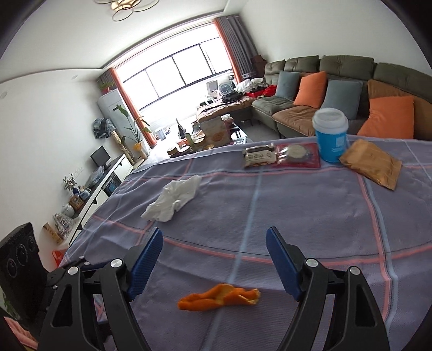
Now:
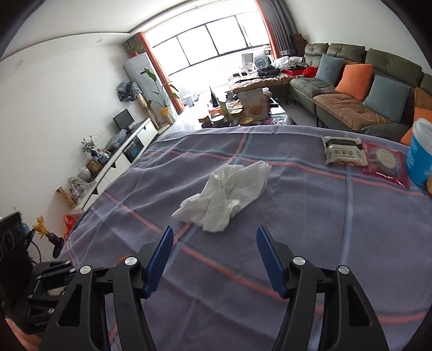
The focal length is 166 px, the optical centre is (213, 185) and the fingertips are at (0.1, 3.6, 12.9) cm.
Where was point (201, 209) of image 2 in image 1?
[158, 210]
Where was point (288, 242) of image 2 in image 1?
[209, 219]
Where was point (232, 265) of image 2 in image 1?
[176, 237]
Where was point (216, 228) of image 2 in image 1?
[167, 219]
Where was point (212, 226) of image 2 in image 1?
[164, 218]
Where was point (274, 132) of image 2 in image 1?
[210, 154]
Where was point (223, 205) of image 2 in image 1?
[171, 205]
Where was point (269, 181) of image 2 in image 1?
[201, 187]
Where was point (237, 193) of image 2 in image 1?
[181, 197]
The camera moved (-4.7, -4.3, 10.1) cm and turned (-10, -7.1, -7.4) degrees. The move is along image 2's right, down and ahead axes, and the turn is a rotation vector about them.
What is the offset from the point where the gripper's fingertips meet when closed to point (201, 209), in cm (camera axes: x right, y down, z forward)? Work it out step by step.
Same point in image 1: (158, 210)
Lens distortion: small
Corrected for the turn = (158, 210) rotated by (10, 7.1, 7.4) degrees = (180, 175)
Shift in y = 175 − 209 = -34 px
Pixels from centre = 175 − 185 = -10 px
Depth = (focal length × move down − pixels from centre × move ahead) ÷ shift = (166 × (-4.3) − (-10) × 10.1) ÷ (-34) = (-713.8 − (-101)) ÷ (-34) = -612.8 ÷ (-34) = 18.0 cm
Right of the camera = (x − centre x) × depth ÷ focal length = (201 − 213) × 18.0 ÷ 166 = -1.3 cm
Down from the camera = (y − centre y) × depth ÷ focal length = (209 − 185) × 18.0 ÷ 166 = 2.6 cm
Offset = (right, down, depth) − fingertips = (-1.3, 2.6, 18.0) − (0.1, 3.6, 12.9) = (-1.4, -1.0, 5.1) cm
Between the fingers? no
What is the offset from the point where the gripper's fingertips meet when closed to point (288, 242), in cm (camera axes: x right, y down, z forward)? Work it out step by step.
Same point in image 1: (209, 219)
Lens distortion: too large to triangulate
Estimated depth ≈ 13.3 cm
Right of the camera ≈ 6.8 cm
Down from the camera ≈ 5.1 cm
Offset = (right, down, depth) − fingertips = (6.8, 5.1, 13.3) − (0.1, 3.6, 12.9) = (6.7, 1.5, 0.4) cm
Between the fingers? no
